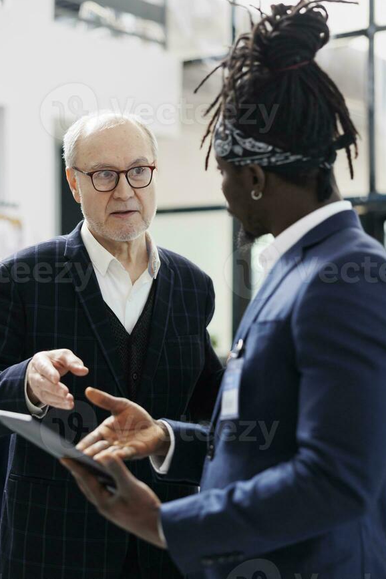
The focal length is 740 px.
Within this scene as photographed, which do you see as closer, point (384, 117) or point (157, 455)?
point (157, 455)

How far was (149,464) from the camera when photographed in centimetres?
165

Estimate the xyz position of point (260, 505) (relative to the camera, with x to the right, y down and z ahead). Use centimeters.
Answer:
(9, 28, 95)

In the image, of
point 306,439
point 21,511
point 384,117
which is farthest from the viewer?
point 384,117

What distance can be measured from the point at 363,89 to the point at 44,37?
278cm

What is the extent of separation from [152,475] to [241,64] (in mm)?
944

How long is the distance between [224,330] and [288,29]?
666cm

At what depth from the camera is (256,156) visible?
1.07 meters

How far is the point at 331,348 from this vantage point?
945 mm

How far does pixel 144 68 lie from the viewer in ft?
23.7

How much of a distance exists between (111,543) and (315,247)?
34.1 inches

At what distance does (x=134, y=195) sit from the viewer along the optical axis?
1757mm

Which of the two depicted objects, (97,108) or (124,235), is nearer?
(124,235)

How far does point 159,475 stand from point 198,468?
0.07 meters

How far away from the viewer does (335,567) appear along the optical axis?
3.51ft

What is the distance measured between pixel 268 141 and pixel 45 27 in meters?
5.79

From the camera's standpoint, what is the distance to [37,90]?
6291mm

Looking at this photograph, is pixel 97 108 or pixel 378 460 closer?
pixel 378 460

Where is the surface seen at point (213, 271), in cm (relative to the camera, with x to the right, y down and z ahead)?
(22, -20, 802)

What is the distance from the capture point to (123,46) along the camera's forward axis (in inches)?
275

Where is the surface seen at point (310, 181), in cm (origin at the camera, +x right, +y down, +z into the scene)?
(17, -16, 108)

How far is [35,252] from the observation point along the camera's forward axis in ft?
5.67

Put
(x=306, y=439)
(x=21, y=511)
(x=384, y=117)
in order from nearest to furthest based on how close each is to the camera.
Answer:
(x=306, y=439) < (x=21, y=511) < (x=384, y=117)
